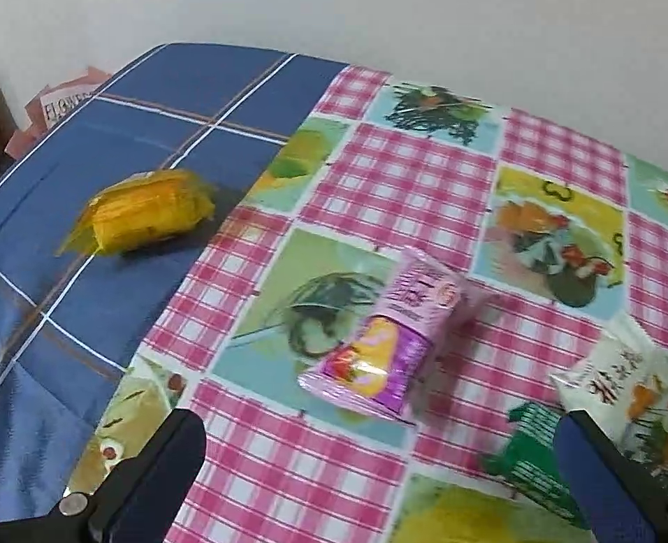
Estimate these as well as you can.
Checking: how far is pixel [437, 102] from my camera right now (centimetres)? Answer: 37.4 cm
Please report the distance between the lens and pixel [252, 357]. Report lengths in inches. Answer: 9.5 in
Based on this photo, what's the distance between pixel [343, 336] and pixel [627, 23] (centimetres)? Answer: 37.1 cm
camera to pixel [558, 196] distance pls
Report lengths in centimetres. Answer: 31.0 cm
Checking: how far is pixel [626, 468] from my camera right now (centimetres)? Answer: 6.8 cm
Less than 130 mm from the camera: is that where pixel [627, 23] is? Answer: nope
